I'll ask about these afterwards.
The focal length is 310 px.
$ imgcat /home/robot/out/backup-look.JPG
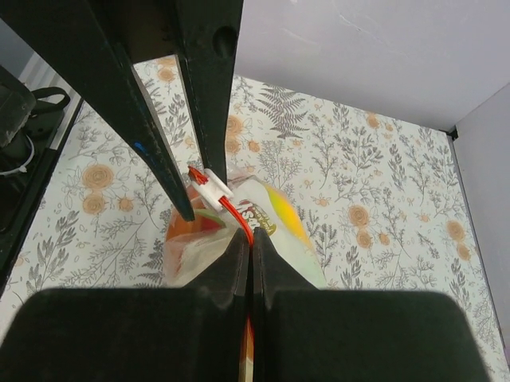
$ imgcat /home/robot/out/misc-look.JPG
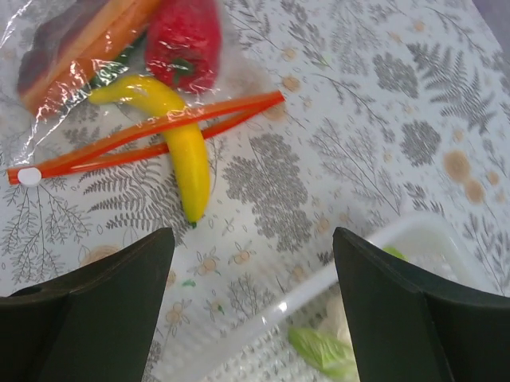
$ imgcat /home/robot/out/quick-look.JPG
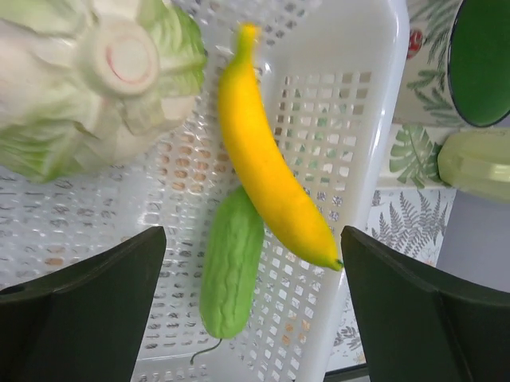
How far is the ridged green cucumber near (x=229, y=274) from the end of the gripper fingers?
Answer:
3.9 inches
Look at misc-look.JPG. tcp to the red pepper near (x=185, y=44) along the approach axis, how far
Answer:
7.8 inches
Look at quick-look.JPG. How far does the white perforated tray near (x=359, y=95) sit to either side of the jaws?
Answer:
right 2.7 inches
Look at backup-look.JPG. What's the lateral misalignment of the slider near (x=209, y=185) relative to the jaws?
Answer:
left 0.7 inches
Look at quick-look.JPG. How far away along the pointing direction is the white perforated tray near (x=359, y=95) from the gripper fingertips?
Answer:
3.9 inches
